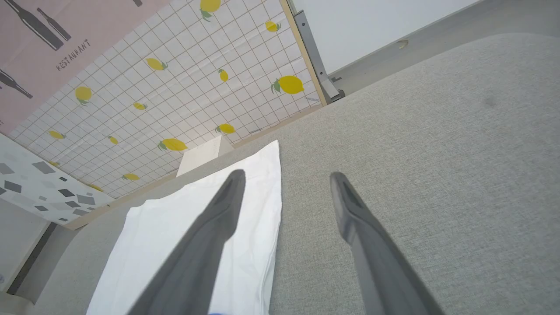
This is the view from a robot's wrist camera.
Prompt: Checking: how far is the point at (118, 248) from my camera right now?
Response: 14.7 inches

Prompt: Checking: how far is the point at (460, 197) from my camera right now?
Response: 7.2 inches

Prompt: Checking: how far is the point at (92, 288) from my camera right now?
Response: 13.4 inches

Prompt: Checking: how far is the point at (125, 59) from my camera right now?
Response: 28.5 inches

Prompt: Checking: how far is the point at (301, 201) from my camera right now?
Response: 10.1 inches

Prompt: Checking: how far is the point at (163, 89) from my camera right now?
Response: 31.9 inches

